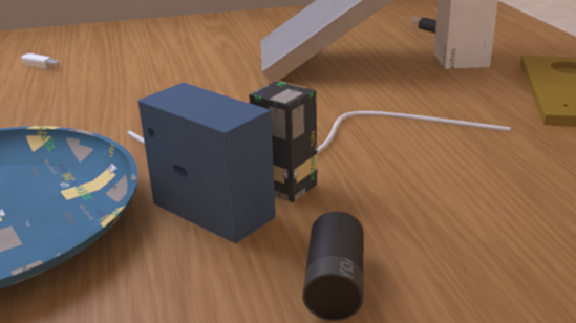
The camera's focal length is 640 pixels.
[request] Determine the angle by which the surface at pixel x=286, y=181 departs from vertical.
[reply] about 0°
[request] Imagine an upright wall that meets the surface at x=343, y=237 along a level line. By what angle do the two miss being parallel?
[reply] about 74°
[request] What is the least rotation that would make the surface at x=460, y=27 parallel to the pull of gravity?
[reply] about 0°
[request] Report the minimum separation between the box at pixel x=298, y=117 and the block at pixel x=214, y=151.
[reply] about 18 mm
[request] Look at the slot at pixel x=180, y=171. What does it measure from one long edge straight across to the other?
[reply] about 7 mm
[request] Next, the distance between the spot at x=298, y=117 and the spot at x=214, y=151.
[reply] about 71 mm
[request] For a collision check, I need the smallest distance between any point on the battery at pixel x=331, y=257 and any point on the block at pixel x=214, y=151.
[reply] about 46 mm
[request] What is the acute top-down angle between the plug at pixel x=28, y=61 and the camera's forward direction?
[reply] about 62°
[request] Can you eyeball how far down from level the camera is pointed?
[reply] about 28°
